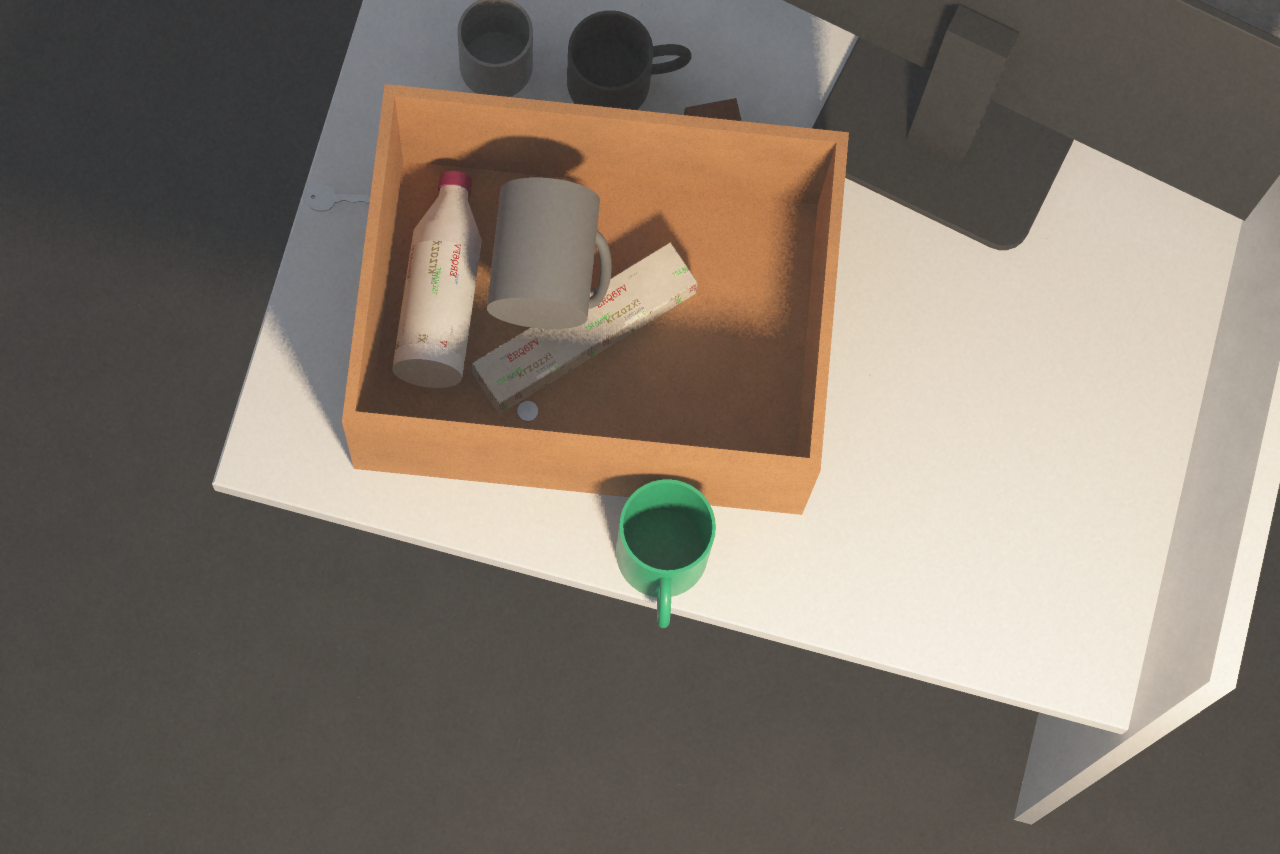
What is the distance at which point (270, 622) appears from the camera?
3150 millimetres

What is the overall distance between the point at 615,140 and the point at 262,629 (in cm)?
86.4

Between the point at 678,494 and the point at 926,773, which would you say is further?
the point at 926,773

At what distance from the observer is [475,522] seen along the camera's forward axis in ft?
8.420

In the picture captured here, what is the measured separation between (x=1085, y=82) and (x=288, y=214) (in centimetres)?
113.7

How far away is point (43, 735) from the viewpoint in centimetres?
311.1

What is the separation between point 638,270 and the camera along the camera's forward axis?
101.84 inches

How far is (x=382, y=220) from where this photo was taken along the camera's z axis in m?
2.487

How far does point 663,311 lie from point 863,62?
0.304 metres

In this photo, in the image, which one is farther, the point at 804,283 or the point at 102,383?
the point at 102,383

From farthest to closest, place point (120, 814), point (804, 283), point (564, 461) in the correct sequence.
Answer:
point (120, 814) > point (804, 283) > point (564, 461)

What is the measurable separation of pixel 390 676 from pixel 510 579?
0.168 meters

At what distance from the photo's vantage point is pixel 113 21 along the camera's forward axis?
3.313m

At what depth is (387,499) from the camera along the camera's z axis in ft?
8.427

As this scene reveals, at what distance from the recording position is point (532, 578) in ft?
10.409

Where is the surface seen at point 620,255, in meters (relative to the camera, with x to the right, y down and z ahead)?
(-0.018, -0.155, 2.629)

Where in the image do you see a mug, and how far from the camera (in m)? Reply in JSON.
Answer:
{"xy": [665, 541], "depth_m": 2.564}

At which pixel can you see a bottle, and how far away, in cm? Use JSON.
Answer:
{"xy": [439, 289], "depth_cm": 254.2}

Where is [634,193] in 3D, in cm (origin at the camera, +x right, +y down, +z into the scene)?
(-0.5, -21.3, 264.4)
